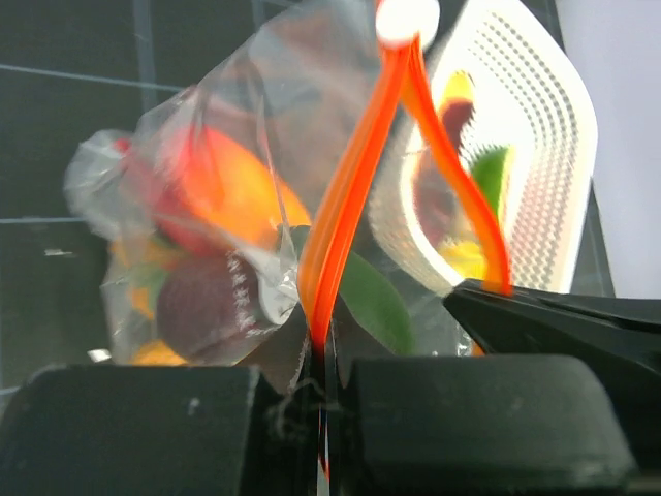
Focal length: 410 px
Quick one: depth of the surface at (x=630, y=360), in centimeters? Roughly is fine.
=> 13cm.
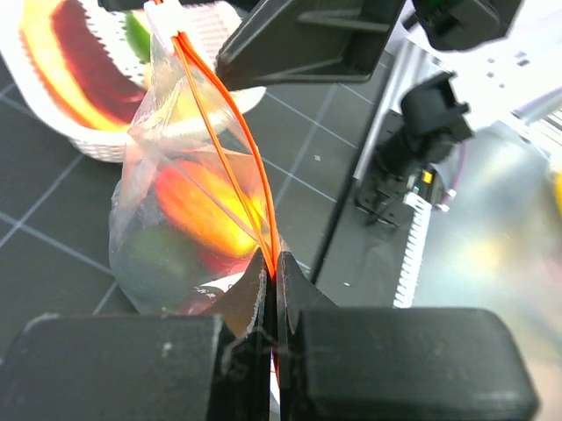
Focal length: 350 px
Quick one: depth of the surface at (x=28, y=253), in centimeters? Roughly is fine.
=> 32cm.
